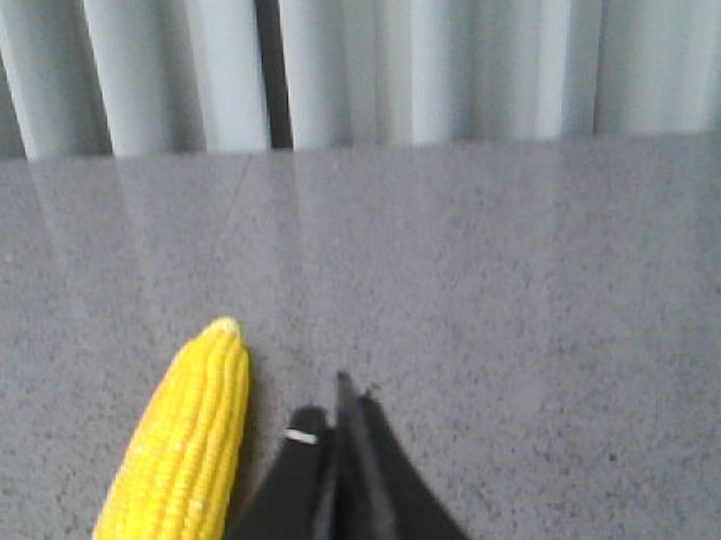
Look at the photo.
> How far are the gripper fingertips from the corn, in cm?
23.4
